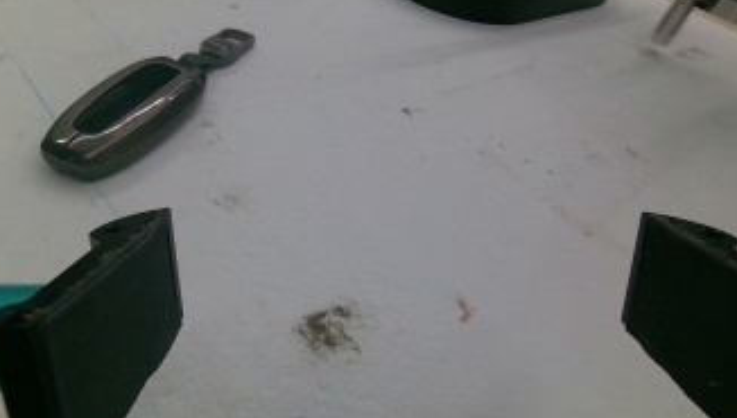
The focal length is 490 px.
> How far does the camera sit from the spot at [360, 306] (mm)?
185 millimetres
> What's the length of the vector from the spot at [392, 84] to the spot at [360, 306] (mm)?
172 millimetres
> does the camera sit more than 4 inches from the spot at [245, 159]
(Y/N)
Y
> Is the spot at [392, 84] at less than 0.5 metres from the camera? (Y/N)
Y
